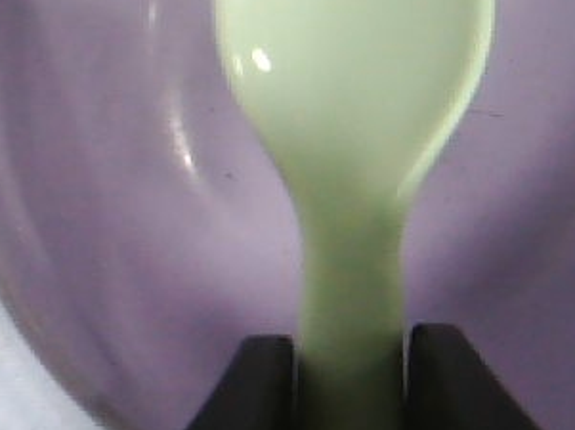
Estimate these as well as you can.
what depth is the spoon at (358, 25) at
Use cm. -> Around 12 centimeters.
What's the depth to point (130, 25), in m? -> Point (130, 25) sits about 0.16 meters away.
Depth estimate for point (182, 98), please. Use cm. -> Close to 17 centimeters.
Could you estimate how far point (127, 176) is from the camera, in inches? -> 6 inches or so.
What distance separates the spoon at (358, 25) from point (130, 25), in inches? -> 2 inches
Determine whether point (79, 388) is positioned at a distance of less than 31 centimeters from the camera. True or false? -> True.
